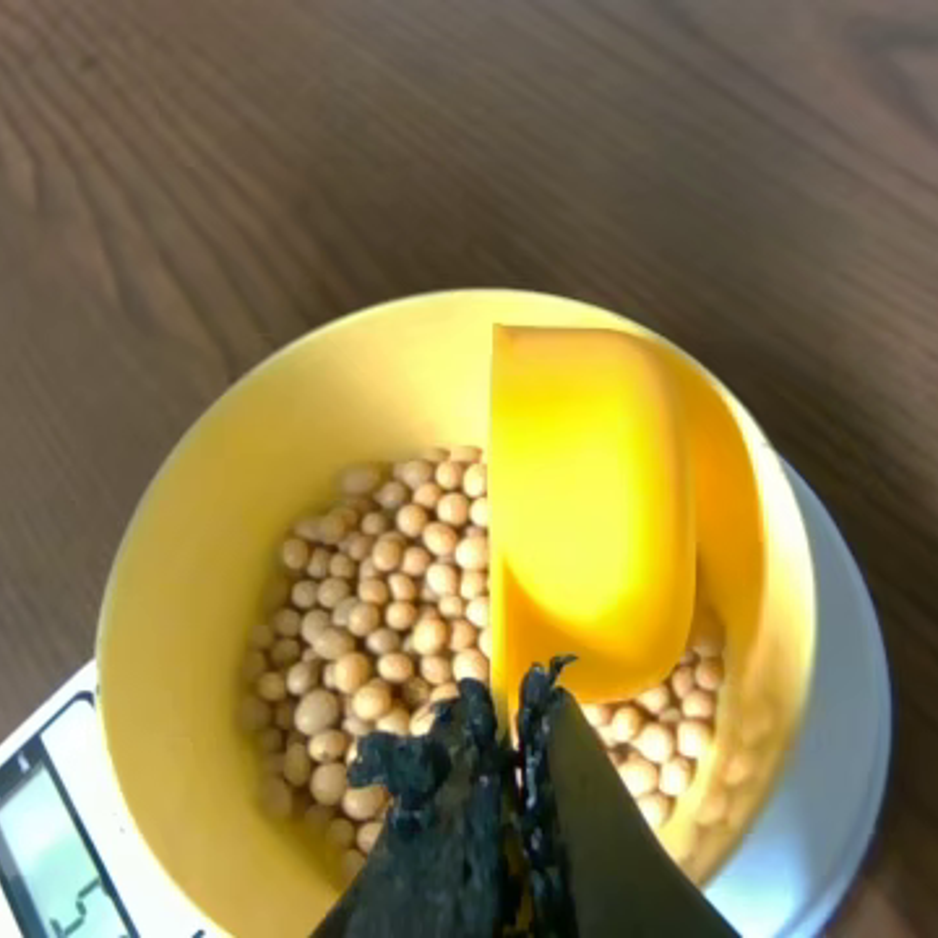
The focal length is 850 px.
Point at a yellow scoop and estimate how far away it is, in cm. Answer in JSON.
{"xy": [587, 454], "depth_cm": 11.9}
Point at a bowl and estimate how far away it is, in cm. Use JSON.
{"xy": [368, 392], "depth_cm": 17.7}
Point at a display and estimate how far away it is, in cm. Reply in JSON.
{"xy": [50, 871], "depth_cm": 19.5}
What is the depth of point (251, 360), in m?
0.277
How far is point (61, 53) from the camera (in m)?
0.383
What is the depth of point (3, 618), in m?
0.250
